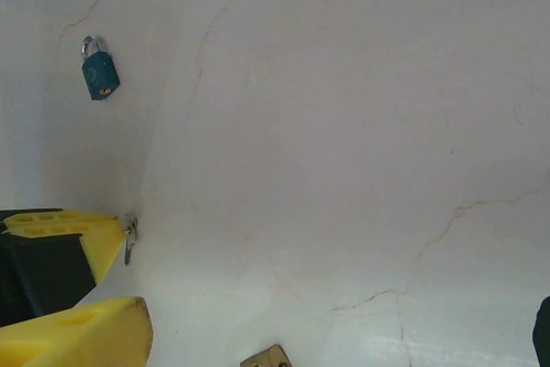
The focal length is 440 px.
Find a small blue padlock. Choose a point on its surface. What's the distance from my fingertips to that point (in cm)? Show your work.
Where the fingertips would meet: pixel (344, 319), depth: about 9.4 cm
Small blue padlock: pixel (101, 75), depth: about 28.7 cm
Forward = object depth - fingertip depth = 28.7 - 9.4 = 19.3 cm
Right of the fingertips: about -15.9 cm
Down from the fingertips: about -9.2 cm
Distance = sqrt(forward^2 + right^2 + down^2) = sqrt(19.3^2 + (-15.9)^2 + (-9.2)^2) = 26.6 cm
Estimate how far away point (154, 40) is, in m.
0.268
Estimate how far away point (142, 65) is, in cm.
27.7
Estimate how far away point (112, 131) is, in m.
0.302
